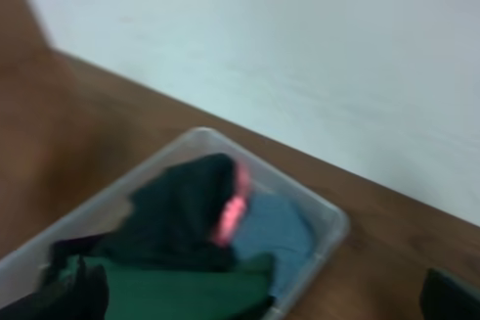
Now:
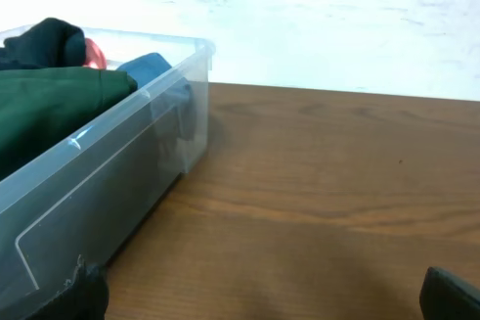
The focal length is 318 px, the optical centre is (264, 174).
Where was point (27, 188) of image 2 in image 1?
out of view
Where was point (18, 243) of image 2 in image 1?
out of view
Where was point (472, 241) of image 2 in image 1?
out of view
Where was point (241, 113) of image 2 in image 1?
[351, 226]
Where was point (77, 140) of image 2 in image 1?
out of view
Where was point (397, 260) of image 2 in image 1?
out of view
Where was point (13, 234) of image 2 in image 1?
out of view
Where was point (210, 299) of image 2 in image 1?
out of view
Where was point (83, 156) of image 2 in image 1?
out of view
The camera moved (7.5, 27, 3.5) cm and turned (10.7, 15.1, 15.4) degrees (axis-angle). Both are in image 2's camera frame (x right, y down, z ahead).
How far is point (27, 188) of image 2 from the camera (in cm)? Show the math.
Match in image 1: out of view, so can't triangulate
Depth ≈ 17.4 cm
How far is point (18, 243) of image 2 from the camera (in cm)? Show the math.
Match in image 1: out of view, so can't triangulate
Depth ≈ 18.0 cm
